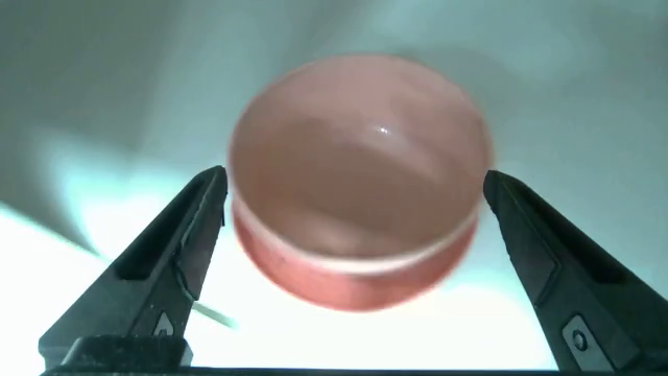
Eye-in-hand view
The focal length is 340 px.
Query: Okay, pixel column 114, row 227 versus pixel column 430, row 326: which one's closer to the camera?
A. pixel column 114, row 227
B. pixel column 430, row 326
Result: B
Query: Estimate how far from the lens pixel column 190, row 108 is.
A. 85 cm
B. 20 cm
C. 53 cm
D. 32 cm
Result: D
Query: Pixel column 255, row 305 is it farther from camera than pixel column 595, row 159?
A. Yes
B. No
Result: B
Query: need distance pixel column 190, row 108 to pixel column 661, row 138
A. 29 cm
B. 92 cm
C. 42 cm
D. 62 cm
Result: C
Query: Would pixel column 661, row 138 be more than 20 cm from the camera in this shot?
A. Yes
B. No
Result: A
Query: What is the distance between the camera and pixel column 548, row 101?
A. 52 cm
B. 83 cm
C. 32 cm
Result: C
